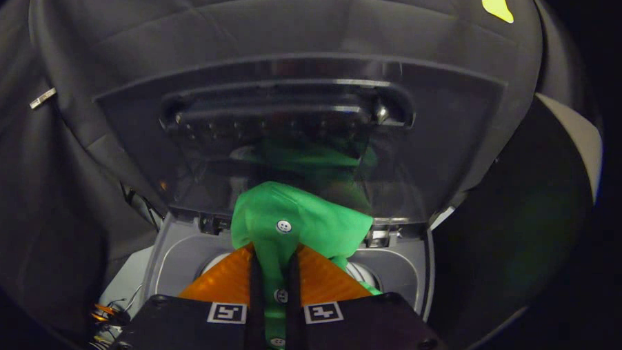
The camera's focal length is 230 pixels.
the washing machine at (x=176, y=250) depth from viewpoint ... 0.268 m
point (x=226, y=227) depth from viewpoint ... 0.286 m
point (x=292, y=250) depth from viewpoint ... 0.135 m
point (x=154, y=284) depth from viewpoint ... 0.231 m
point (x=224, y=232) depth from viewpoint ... 0.286 m
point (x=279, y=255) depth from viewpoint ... 0.129 m
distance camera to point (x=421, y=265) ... 0.241 m
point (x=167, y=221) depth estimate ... 0.281 m
